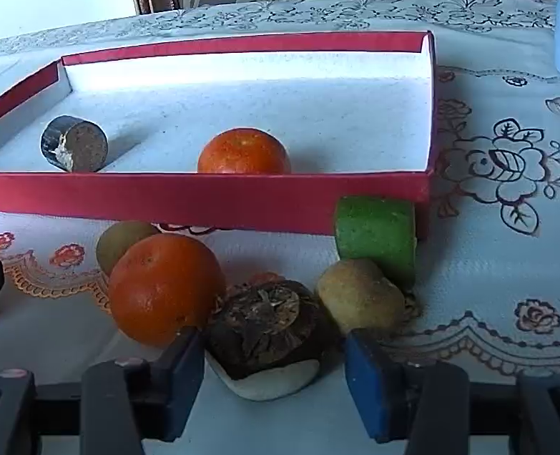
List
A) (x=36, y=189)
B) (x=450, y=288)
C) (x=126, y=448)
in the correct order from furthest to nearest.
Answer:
(x=36, y=189), (x=450, y=288), (x=126, y=448)

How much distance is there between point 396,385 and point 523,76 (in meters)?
0.337

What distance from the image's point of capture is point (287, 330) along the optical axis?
5.65 inches

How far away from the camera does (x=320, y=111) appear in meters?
0.333

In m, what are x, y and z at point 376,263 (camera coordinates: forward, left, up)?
(0.189, -0.035, -0.013)

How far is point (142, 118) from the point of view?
37.0 cm

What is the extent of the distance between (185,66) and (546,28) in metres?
0.349

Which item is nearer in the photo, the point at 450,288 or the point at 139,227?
the point at 450,288

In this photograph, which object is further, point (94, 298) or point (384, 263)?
point (94, 298)

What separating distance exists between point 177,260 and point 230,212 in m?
0.059

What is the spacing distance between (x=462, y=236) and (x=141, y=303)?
0.446 ft

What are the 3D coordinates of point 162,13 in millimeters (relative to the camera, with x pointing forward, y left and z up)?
(679, 161, 292)

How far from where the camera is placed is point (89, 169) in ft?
1.009

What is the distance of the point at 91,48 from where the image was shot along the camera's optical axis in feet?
1.892

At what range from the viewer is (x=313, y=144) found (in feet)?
0.988

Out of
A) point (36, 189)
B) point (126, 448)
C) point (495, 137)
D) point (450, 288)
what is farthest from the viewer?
point (495, 137)

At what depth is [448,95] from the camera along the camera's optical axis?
1.115 ft

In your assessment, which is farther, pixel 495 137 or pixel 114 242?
pixel 495 137

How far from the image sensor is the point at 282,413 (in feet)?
0.533

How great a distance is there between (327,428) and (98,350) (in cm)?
9.5

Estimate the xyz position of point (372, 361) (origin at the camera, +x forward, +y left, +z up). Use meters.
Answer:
(0.108, -0.019, -0.028)

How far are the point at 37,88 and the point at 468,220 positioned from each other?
360 mm

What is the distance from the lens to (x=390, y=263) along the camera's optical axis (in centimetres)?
18.9
